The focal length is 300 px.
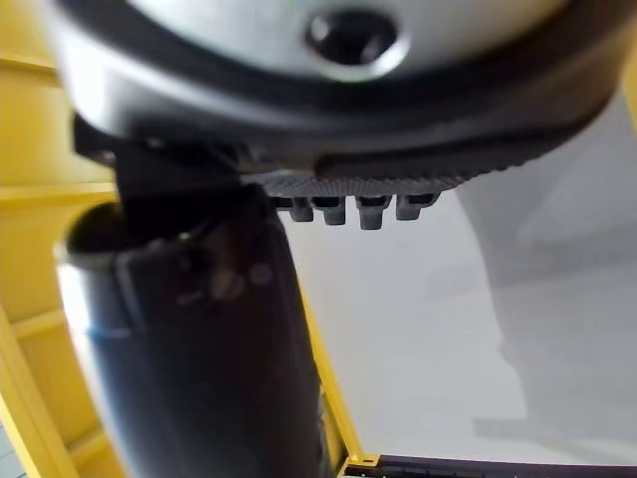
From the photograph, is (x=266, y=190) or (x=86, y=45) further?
(x=266, y=190)

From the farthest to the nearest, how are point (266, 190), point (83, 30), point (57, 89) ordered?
point (57, 89) → point (266, 190) → point (83, 30)

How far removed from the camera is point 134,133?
6.2cm

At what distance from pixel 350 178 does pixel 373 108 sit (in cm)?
1.7

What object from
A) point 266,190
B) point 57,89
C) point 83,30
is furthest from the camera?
point 57,89

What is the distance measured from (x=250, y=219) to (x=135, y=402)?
32 millimetres

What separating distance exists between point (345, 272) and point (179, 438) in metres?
0.116

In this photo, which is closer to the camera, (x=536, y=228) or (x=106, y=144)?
(x=106, y=144)

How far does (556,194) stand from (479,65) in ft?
0.301

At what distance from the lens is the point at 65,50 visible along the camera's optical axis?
41mm

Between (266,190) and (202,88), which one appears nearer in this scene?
(202,88)

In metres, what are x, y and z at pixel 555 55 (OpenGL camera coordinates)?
(0.036, 0.030, -0.047)

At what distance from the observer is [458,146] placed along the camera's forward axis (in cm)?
6.7

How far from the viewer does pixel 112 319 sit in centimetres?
4.3

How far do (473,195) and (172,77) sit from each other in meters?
0.131

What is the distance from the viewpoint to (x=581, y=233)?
0.143 metres

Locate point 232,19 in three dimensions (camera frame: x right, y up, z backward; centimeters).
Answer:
(-1.5, 3.6, -4.8)

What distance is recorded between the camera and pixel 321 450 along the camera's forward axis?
0.068 m

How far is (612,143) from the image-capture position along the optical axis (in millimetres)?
107

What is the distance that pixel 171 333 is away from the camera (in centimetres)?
4.5

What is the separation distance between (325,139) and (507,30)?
33 millimetres

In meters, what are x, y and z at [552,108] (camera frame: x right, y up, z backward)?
(0.042, 0.025, -0.055)

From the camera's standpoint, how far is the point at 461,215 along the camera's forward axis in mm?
150
